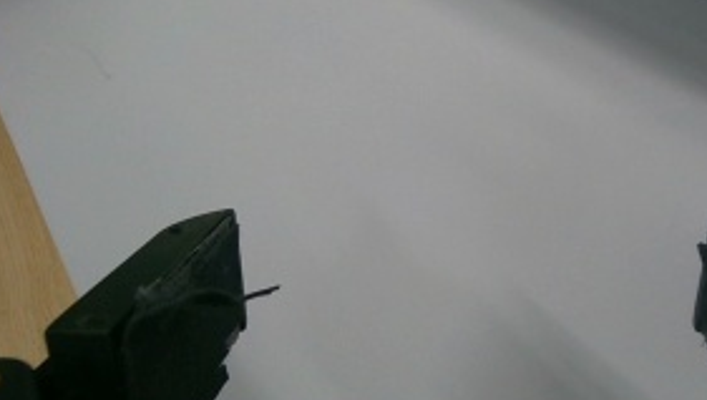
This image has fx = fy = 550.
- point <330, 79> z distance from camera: 8 in
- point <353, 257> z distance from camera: 7 in
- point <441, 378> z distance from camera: 5 in
